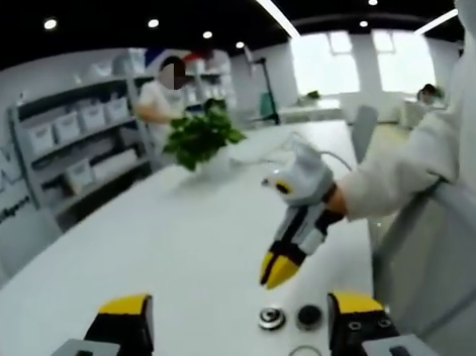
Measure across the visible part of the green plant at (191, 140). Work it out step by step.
Physical size ≈ 28.7 cm
Opposite edges: (170, 154), (227, 118)
Apparent size = √((227 - 170)² + (154 - 118)²) = 67 px
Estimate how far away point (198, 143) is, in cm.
85.3
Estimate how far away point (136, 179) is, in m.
2.877
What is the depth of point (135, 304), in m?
0.088
